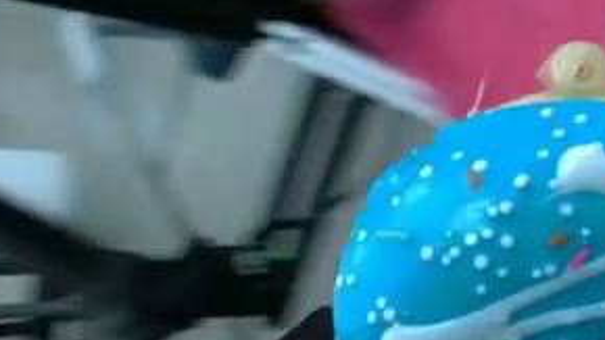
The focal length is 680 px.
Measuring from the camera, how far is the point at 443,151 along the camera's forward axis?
0.272ft

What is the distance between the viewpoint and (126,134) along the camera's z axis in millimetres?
3551

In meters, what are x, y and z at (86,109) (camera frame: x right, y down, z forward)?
(-1.218, -0.336, 4.036)

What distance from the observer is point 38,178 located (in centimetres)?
436.0

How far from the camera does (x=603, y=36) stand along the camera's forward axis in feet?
1.178

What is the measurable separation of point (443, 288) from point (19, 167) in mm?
4616

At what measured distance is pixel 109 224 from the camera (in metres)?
3.772

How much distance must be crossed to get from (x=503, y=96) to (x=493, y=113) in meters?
0.354

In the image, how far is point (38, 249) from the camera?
522 mm

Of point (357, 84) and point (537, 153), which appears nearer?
point (537, 153)

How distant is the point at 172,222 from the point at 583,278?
10.161 ft

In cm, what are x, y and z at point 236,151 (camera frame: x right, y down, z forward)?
(-23.8, -6.6, 257.8)

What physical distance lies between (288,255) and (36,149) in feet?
14.040

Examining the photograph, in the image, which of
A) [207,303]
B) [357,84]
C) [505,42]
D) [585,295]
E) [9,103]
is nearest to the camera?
[585,295]

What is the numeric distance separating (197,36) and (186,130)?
252.8 centimetres

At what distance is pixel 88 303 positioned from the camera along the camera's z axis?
53.5 cm

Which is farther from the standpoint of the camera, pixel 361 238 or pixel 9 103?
pixel 9 103

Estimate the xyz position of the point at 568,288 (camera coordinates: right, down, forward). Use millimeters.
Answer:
(30, 13, 74)

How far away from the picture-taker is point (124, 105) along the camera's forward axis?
355.8 centimetres

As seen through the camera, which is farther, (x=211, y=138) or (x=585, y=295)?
(x=211, y=138)

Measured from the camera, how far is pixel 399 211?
0.081 metres

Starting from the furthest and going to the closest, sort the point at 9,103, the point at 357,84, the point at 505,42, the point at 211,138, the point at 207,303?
the point at 9,103, the point at 211,138, the point at 207,303, the point at 357,84, the point at 505,42
